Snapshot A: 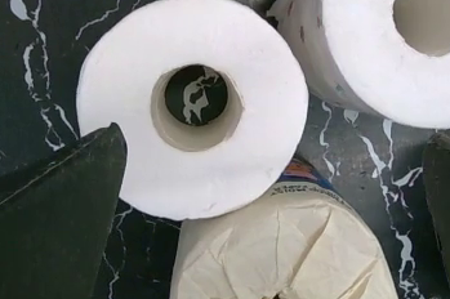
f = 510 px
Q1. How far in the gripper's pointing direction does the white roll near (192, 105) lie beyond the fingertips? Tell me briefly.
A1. Approx. 0.117 meters.

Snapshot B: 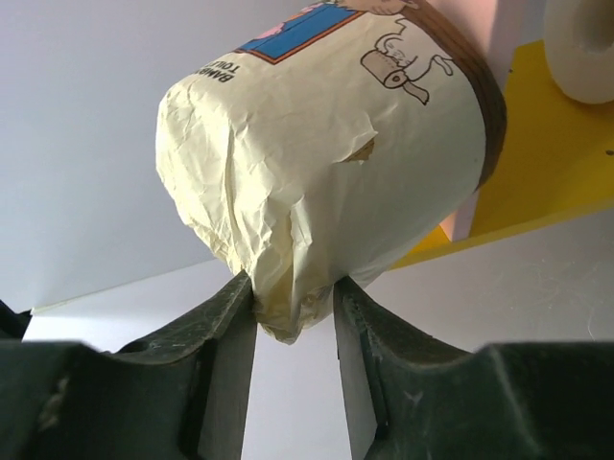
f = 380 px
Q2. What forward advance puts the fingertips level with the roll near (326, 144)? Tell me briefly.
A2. Close to 0.010 meters.

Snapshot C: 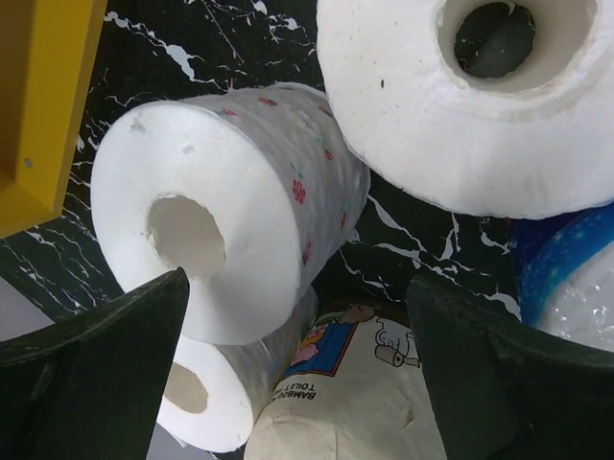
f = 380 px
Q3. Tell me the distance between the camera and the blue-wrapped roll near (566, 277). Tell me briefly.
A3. Its depth is about 0.110 meters.

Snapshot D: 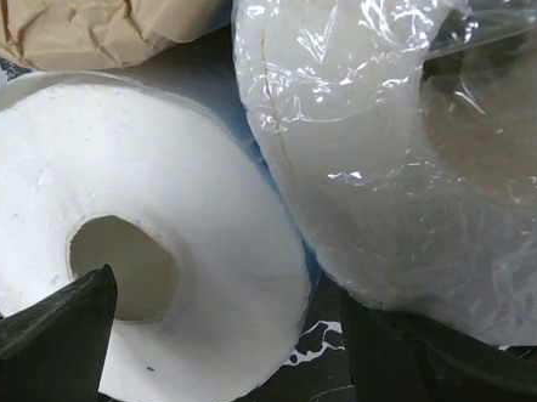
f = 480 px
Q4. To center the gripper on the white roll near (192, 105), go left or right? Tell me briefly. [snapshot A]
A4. From what I can see, left.

